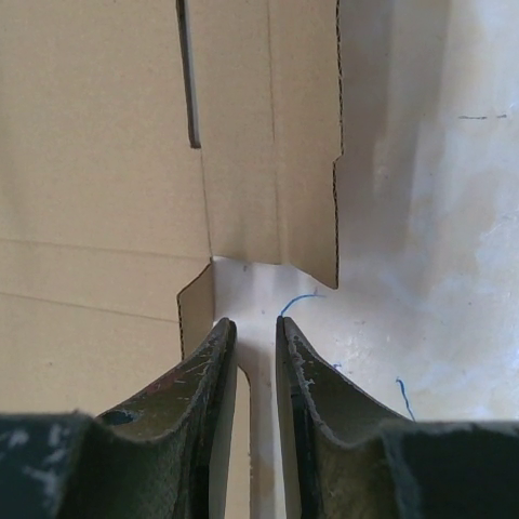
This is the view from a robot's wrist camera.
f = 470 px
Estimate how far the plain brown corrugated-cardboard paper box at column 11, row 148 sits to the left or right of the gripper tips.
109 mm to the left, more or less.

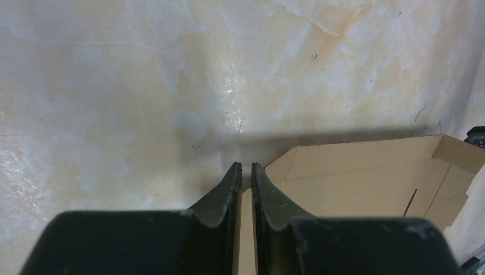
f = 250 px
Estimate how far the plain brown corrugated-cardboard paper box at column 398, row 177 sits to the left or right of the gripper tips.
157 mm to the right, more or less.

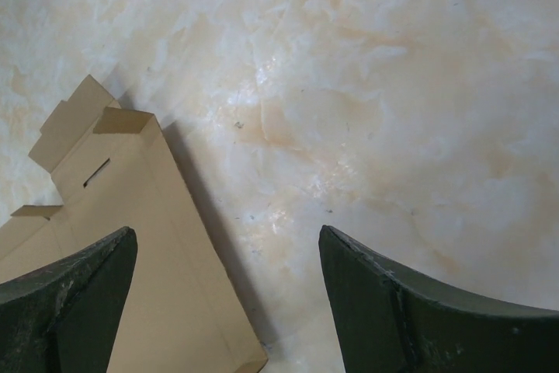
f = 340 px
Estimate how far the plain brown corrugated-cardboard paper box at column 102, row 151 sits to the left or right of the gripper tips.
118 mm to the left, more or less.

